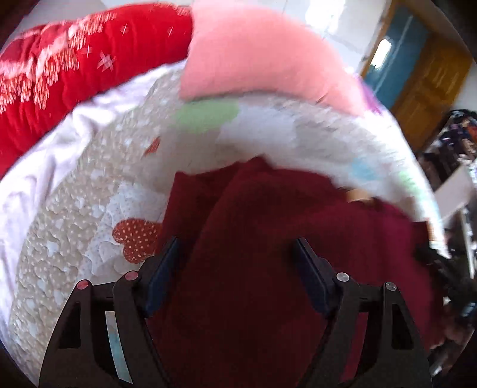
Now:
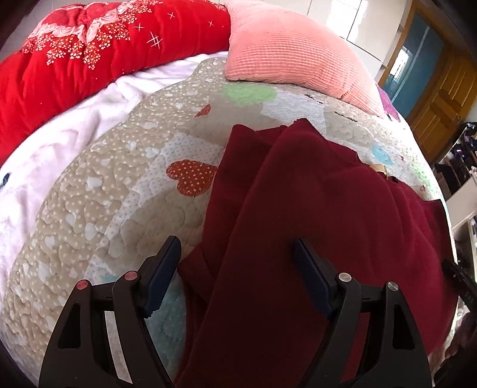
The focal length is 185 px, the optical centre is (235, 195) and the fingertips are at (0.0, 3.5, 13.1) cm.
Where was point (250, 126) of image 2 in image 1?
[197, 167]
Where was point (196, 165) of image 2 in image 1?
[140, 224]
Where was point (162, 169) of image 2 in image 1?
[108, 231]
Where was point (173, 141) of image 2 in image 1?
[117, 194]
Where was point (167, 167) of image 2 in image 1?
[113, 229]
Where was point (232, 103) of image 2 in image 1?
[184, 132]
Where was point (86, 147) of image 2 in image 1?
[43, 204]
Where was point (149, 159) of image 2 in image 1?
[96, 219]
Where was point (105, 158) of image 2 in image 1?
[59, 218]
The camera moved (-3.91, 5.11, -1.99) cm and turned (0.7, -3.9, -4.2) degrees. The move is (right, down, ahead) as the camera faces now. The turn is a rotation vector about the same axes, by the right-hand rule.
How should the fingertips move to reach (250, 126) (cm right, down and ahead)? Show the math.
Match in image 1: (197, 167)
Lens distortion: too large to triangulate
Depth ≈ 21.9 cm
Right of the camera ≈ 1.8 cm
Down from the camera ≈ -8.7 cm
Offset = (right, down, depth) - fingertips = (1.8, -8.7, 21.9) - (0.0, 3.5, 13.1) = (1.8, -12.2, 8.8) cm
Would the fingertips close on that exact spot? no
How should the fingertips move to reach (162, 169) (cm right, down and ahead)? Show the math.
Match in image 1: (108, 231)
Lens distortion: too large to triangulate
Depth ≈ 16.4 cm
Right of the camera ≈ -7.0 cm
Down from the camera ≈ -2.5 cm
Offset = (right, down, depth) - fingertips = (-7.0, -2.5, 16.4) - (0.0, 3.5, 13.1) = (-7.0, -6.0, 3.3) cm
Would the fingertips close on that exact spot? no
